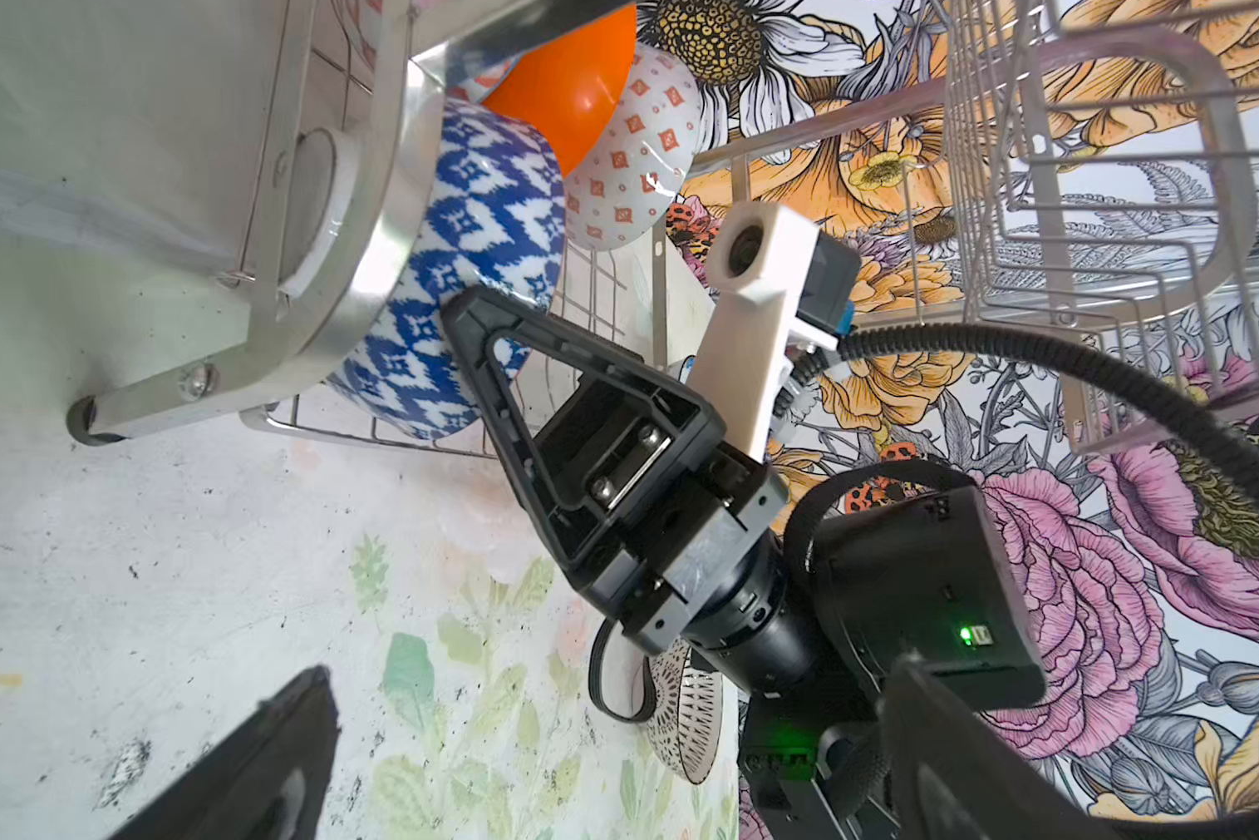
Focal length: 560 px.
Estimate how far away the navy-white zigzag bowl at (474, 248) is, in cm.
17.5
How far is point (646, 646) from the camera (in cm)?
16.5
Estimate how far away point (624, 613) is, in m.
0.168
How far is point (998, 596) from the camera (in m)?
0.172
